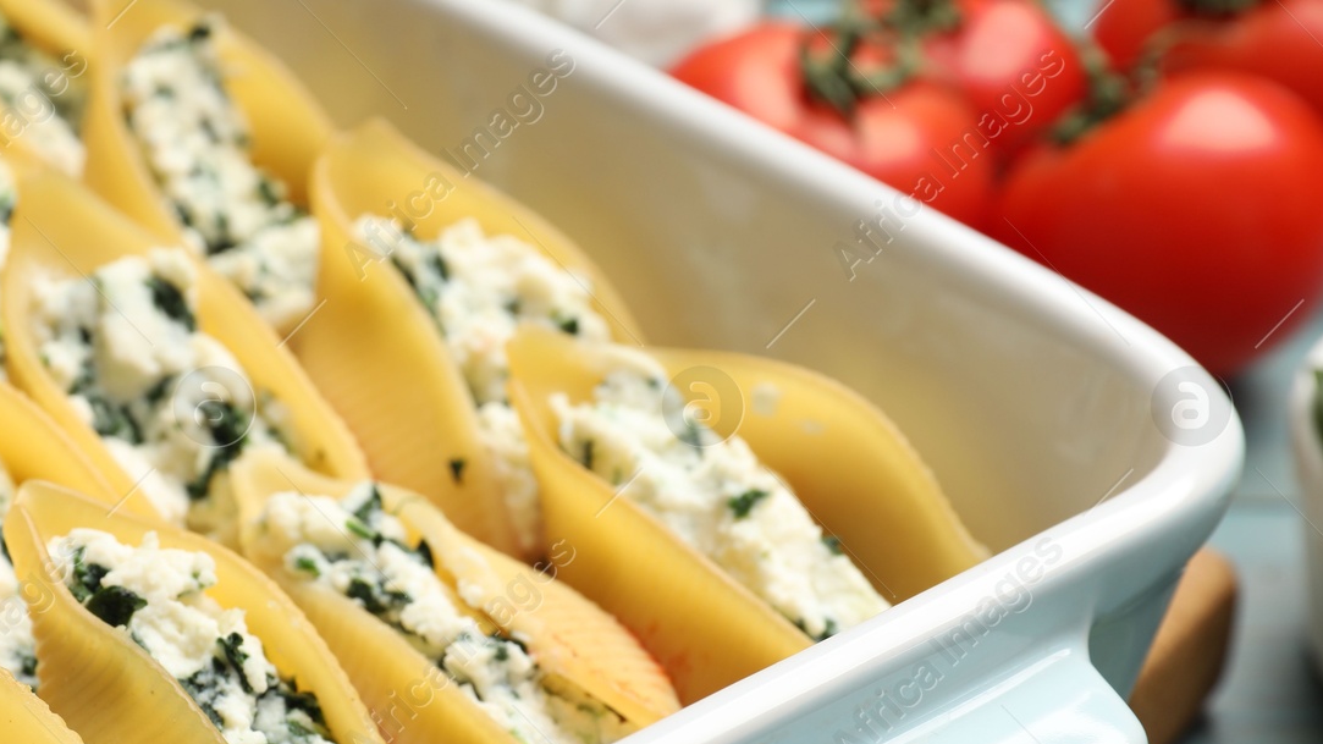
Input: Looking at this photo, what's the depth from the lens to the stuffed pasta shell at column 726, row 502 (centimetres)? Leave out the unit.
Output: 35.3
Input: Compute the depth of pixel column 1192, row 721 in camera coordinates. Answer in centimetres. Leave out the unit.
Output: 42.7
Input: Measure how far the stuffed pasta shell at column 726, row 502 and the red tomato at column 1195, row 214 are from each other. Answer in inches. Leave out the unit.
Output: 6.5
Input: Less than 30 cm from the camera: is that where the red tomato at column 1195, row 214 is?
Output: no
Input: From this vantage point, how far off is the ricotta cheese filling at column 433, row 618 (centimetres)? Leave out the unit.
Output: 33.7
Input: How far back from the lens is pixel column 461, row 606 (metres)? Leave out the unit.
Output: 0.343
